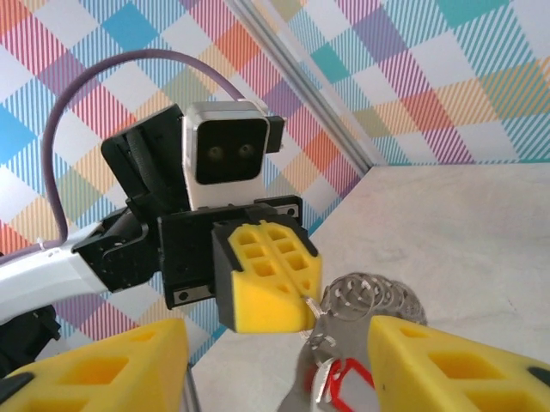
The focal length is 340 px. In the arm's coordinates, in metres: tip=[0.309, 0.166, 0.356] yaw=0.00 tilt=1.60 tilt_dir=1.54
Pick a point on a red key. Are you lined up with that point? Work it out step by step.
Red key: at (351, 378)
Spot straight below the gripper: below the picture
Error right in the picture ≈ -0.010 m
Error up in the picture ≈ 0.033 m
Picture right, in the arm's axes = (cos(yaw), sin(yaw)) = (cos(0.00), sin(0.00)) = (1.000, 0.000)
Picture up, in the arm's axes = (-sin(yaw), cos(yaw)) = (0.000, 1.000)
Move = error right · picture right + error up · picture up = -0.010 · (1.000, 0.000) + 0.033 · (0.000, 1.000) = (-0.010, 0.033) m
New position = tip + move = (0.309, 0.166) + (-0.010, 0.033) = (0.299, 0.199) m
Distance to move = √((-0.010)² + 0.033²) = 0.034 m
Lined up (within 0.02 m)? 0.034 ≥ 0.02, so no
